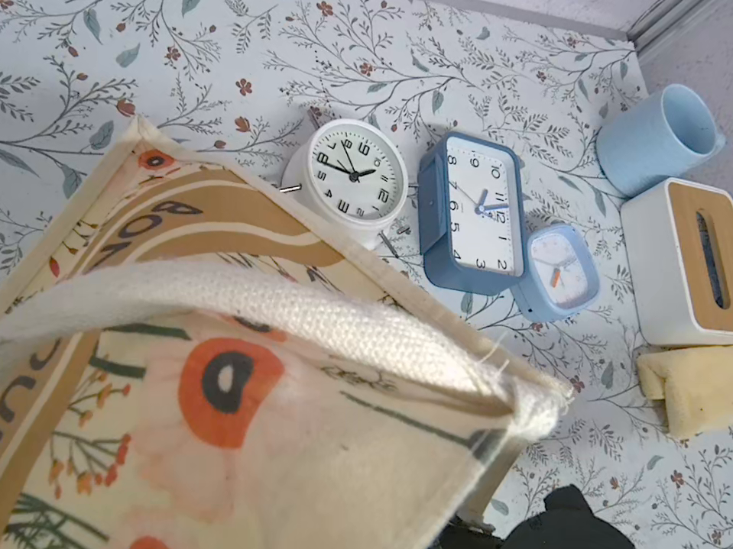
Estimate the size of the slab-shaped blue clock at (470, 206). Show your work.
Real size: about 14.6 cm
Opposite edges: (469, 136), (472, 292)
Size in the image = sqrt((472 - 469)^2 + (292 - 136)^2) = 156 px
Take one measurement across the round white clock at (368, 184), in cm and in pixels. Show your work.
Real size: about 10.1 cm
Opposite edges: (305, 143), (403, 208)
Size in the image = sqrt((403 - 305)^2 + (208 - 143)^2) = 118 px
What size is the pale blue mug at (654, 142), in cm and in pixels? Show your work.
Real size: about 15.0 cm
Opposite edges: (604, 173), (708, 109)
Size in the image = sqrt((708 - 604)^2 + (173 - 109)^2) = 122 px
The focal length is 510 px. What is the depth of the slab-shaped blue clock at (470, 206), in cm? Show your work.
Distance from the camera = focal length * real size / size in the image = 510 * 14.6 / 156 = 47.7 cm
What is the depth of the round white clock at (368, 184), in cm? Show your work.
Distance from the camera = focal length * real size / size in the image = 510 * 10.1 / 118 = 43.7 cm
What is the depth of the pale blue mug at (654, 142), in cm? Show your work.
Distance from the camera = focal length * real size / size in the image = 510 * 15.0 / 122 = 62.7 cm
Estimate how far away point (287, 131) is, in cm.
48.9
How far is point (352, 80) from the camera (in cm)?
52.9
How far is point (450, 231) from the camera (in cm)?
48.1
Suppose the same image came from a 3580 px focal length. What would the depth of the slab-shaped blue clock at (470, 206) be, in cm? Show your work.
Distance from the camera = focal length * real size / size in the image = 3580 * 14.6 / 156 = 335.1 cm
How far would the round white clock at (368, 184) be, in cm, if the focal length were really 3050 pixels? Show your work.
Distance from the camera = focal length * real size / size in the image = 3050 * 10.1 / 118 = 261.1 cm
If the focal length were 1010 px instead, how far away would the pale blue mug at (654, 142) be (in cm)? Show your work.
Distance from the camera = focal length * real size / size in the image = 1010 * 15.0 / 122 = 124.2 cm
